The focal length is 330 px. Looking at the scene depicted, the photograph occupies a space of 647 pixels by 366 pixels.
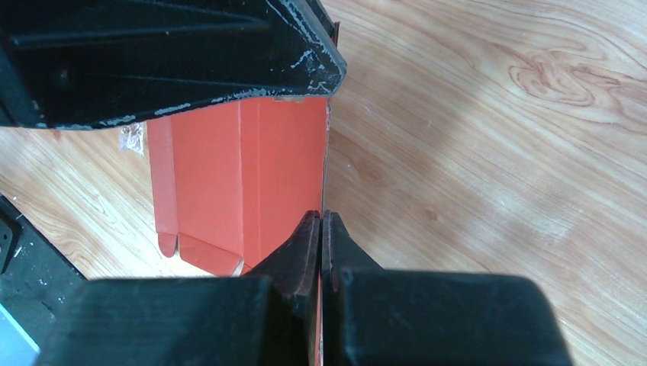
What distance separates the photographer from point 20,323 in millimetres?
379

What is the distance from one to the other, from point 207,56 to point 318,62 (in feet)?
0.101

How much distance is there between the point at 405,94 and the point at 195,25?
162 mm

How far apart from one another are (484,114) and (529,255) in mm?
89

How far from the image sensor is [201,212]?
260 millimetres

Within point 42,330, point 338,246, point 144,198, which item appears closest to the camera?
point 338,246

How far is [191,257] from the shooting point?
0.273 meters

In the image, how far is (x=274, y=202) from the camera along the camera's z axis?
0.748 ft

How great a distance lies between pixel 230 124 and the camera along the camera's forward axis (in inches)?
9.30

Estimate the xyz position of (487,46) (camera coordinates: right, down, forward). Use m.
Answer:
(0.098, -0.079, 0.191)

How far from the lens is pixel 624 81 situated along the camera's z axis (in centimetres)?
17.1

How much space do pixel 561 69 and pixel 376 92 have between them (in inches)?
4.09

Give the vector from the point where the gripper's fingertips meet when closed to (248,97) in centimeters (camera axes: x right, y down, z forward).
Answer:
(-1.5, -4.3, -5.2)

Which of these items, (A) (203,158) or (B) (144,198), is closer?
(A) (203,158)

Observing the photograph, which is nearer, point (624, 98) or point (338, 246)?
point (338, 246)

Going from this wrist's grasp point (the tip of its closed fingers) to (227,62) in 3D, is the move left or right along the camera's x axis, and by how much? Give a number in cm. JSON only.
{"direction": "left", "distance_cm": 1.8}

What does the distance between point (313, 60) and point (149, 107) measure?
45mm

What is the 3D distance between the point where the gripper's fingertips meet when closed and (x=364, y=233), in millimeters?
91

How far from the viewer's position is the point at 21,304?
37.5cm

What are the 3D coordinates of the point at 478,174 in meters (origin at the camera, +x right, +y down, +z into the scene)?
(0.097, -0.004, 0.201)

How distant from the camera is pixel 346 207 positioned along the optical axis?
233 millimetres

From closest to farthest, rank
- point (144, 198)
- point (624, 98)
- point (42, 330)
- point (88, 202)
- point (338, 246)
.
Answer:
point (338, 246) < point (624, 98) < point (144, 198) < point (88, 202) < point (42, 330)

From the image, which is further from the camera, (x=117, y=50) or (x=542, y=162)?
(x=542, y=162)

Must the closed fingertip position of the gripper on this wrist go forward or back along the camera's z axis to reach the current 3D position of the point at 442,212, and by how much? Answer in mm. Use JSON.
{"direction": "forward", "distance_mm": 61}

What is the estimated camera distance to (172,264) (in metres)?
0.296

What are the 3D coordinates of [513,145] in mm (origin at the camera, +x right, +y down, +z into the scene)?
(114, -21, 192)

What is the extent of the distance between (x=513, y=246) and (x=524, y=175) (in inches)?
1.72
